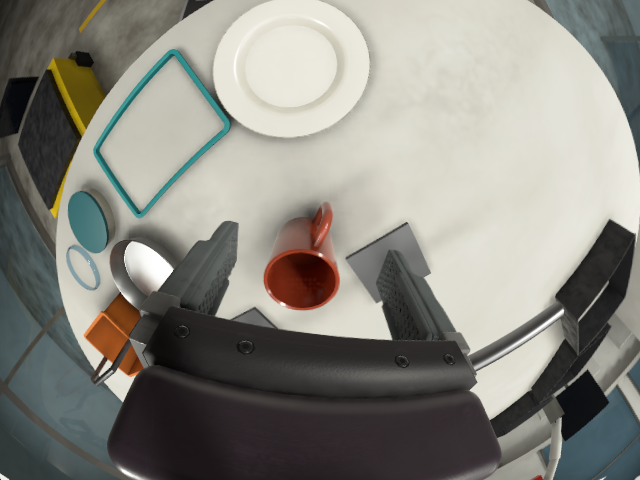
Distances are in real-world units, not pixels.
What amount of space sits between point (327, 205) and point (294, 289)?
0.111m

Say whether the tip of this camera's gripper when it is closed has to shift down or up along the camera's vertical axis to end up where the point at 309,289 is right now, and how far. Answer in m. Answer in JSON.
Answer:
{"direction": "down", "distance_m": 0.051}

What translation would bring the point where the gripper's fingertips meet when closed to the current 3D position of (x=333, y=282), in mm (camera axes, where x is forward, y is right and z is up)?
(112, 20, -37)

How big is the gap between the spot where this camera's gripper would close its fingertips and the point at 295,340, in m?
0.093

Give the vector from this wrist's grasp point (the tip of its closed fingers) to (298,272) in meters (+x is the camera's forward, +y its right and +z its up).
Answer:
(0.172, -0.024, -0.034)

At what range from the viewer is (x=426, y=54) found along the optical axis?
0.218 meters

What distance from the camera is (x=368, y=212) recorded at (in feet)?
1.025

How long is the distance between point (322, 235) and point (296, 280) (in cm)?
9.6

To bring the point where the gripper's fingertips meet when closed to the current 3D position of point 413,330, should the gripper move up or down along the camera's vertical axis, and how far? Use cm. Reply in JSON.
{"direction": "down", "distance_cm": 3.3}

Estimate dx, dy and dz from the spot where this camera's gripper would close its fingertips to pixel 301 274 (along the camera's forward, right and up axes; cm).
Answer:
(16.9, -2.0, -3.6)

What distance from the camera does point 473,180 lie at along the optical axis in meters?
0.292

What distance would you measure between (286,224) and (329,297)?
10.8cm

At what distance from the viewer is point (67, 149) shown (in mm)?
677

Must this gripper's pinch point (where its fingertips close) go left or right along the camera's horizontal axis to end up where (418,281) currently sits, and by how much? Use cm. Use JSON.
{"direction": "right", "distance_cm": 5.8}

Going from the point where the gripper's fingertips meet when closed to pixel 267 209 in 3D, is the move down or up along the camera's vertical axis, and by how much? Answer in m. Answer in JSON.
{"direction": "up", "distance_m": 0.049}

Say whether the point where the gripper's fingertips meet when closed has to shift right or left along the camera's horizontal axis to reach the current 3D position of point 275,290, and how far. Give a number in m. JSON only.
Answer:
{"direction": "left", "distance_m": 0.045}

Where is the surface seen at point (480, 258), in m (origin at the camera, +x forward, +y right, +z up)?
(0.352, 0.274, -0.032)

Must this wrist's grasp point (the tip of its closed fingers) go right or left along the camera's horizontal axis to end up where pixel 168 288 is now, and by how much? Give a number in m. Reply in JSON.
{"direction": "left", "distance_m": 0.052}

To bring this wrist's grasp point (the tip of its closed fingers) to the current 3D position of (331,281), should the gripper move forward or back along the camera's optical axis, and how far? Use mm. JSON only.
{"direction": "forward", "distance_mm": 121}

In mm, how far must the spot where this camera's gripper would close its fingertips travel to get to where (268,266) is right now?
99
